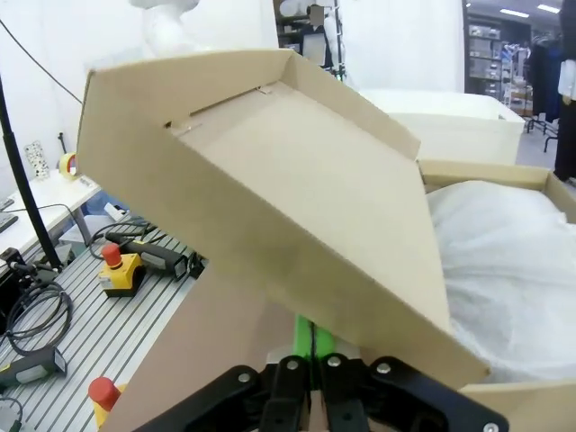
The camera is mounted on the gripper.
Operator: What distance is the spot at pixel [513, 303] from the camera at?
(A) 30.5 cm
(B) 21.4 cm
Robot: B
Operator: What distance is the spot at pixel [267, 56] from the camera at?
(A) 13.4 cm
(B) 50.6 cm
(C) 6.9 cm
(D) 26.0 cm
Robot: D
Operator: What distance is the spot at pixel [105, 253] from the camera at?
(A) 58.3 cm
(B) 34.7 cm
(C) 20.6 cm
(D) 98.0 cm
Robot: A
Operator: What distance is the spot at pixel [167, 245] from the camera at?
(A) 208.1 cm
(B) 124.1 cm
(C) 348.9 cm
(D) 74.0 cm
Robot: D
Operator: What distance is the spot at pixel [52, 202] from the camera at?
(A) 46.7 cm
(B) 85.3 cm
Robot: B
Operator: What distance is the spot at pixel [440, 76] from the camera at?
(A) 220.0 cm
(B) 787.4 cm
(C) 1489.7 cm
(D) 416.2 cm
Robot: A
